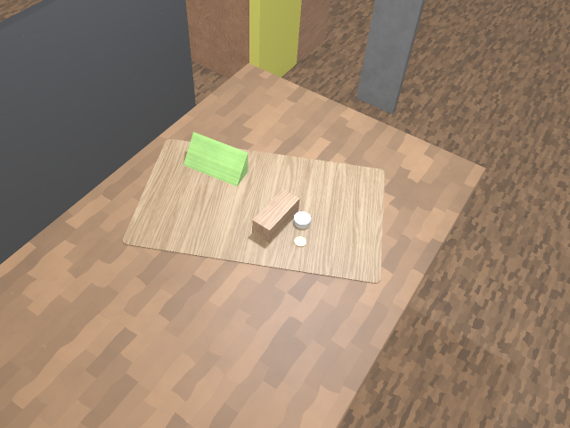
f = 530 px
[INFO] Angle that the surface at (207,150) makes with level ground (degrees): 49
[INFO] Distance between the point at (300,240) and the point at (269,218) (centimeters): 6.8
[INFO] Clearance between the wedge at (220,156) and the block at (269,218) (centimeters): 9.0
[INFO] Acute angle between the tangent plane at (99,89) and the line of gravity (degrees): 0
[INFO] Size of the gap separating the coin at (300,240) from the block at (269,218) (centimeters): 3.1
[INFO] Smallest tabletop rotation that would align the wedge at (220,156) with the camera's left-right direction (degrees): 26
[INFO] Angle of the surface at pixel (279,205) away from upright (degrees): 90
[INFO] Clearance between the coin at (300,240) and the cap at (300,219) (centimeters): 1.8
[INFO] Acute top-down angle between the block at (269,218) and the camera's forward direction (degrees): 32
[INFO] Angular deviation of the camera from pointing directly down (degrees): 40
